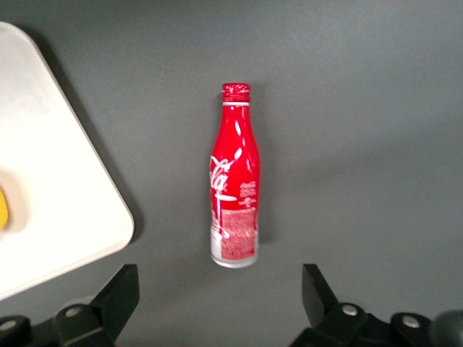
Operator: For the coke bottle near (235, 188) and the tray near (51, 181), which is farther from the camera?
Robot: tray
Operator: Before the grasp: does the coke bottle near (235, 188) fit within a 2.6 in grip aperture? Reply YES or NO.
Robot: YES
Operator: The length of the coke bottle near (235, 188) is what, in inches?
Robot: 7.3
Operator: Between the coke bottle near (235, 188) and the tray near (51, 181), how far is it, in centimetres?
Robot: 21.8
